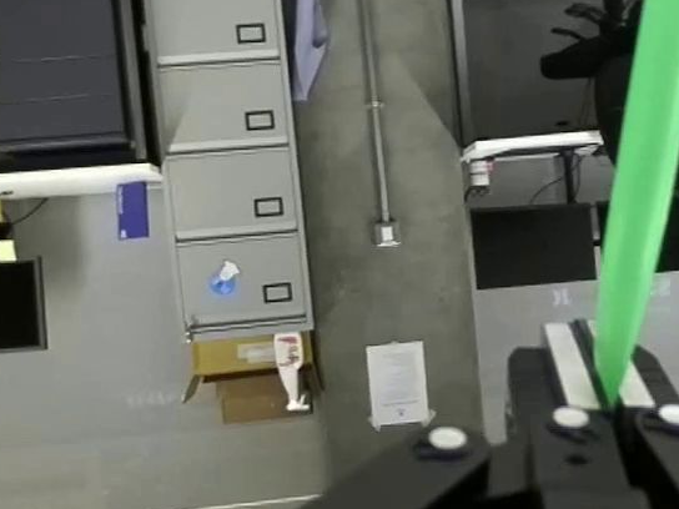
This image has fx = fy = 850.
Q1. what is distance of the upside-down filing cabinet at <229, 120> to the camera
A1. 3.08 m

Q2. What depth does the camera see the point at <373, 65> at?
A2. 3.23 m

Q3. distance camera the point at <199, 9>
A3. 3.07 m

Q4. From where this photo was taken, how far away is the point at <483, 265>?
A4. 3.35 m

